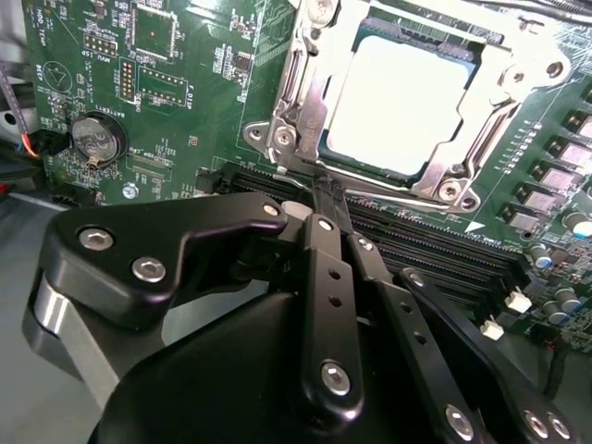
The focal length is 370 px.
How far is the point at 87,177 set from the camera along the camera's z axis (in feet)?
0.572

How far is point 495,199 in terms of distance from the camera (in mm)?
152

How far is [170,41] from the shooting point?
0.135 meters

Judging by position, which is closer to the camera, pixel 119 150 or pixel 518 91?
pixel 518 91

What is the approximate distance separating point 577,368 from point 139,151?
0.241 m

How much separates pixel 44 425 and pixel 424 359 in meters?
0.110

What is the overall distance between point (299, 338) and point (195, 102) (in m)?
0.110

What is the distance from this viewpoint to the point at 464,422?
0.066 m

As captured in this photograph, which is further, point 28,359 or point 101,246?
point 28,359

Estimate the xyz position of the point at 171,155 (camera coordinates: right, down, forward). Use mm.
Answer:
(-55, -28, 162)

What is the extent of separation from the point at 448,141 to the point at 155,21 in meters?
0.116

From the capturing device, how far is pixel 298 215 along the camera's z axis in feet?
0.419

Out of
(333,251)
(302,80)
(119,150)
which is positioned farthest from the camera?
(119,150)

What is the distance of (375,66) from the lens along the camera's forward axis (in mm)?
123

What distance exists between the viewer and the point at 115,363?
0.063 meters

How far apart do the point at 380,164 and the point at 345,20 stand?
0.052 meters

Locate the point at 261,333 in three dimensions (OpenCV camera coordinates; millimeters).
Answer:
(-7, 24, 76)

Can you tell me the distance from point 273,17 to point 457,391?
0.408 ft

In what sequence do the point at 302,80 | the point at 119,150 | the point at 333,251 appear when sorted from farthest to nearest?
1. the point at 119,150
2. the point at 302,80
3. the point at 333,251

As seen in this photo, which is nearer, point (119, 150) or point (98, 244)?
point (98, 244)

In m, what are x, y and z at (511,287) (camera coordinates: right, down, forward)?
(0.095, 0.030, 0.160)

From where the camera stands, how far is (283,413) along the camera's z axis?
6.2 cm

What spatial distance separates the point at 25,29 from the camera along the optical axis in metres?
0.141
